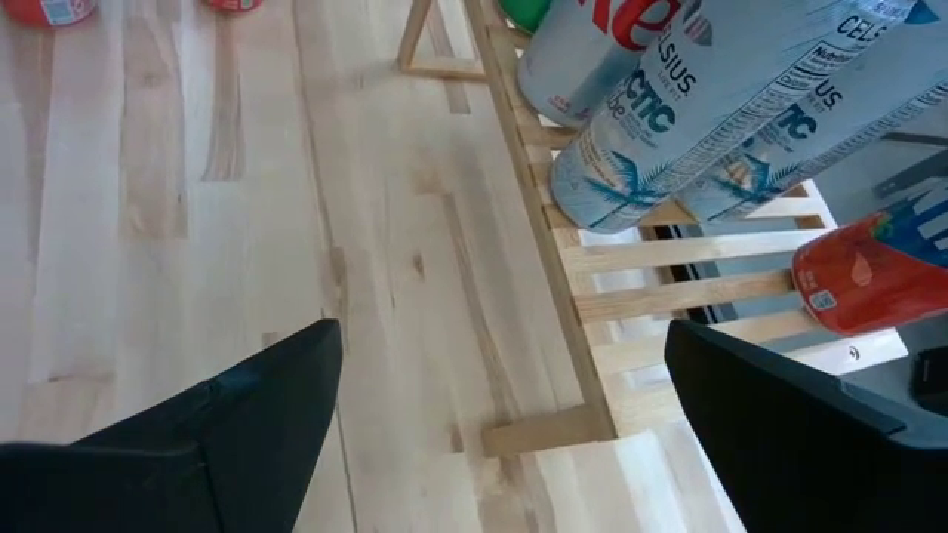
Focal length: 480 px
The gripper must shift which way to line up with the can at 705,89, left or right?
right
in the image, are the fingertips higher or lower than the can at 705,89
lower
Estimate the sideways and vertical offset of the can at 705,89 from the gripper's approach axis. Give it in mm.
right 75 mm, up 53 mm
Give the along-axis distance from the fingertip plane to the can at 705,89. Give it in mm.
90 mm
